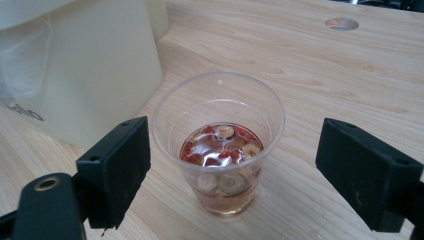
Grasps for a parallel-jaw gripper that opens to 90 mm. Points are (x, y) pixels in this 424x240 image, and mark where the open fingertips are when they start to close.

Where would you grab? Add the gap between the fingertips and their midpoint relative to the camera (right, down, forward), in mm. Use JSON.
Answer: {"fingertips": [[161, 160], [284, 146]], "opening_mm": 90, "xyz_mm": [8, 25, 159]}

